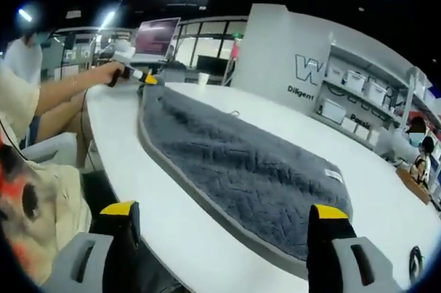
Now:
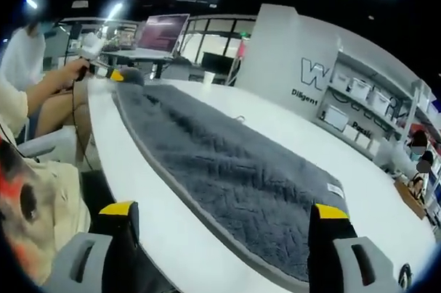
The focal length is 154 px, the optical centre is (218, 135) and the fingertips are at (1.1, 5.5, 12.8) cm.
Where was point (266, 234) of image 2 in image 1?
[260, 213]
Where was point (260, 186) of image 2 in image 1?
[254, 169]
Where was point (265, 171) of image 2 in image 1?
[258, 154]
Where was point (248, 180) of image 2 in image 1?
[241, 164]
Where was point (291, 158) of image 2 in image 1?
[287, 147]
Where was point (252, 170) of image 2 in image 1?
[245, 154]
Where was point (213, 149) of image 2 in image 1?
[208, 137]
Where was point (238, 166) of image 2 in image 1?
[232, 150]
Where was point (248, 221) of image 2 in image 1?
[241, 200]
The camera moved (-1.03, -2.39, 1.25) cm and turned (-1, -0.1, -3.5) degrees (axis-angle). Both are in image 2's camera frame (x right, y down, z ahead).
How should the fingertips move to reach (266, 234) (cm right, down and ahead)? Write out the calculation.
Match in image 1: (260, 213)
Lens distortion: too large to triangulate
Estimated depth: about 13.7 cm
Right of the camera: about 5.2 cm
Down from the camera: about 11.0 cm
Offset = (right, down, depth) - fingertips = (5.2, 11.0, 13.7) - (1.1, 5.5, 12.8) = (4.1, 5.5, 0.9) cm
Would closing now pinch that exact spot? no
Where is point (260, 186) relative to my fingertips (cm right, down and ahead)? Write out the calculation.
Match in image 1: (254, 169)
Lens distortion: too large to triangulate
Estimated depth: about 20.2 cm
Right of the camera: about 5.8 cm
Down from the camera: about 7.3 cm
Offset = (right, down, depth) - fingertips = (5.8, 7.3, 20.2) - (1.1, 5.5, 12.8) = (4.7, 1.8, 7.4) cm
Would closing now pinch that exact spot? no
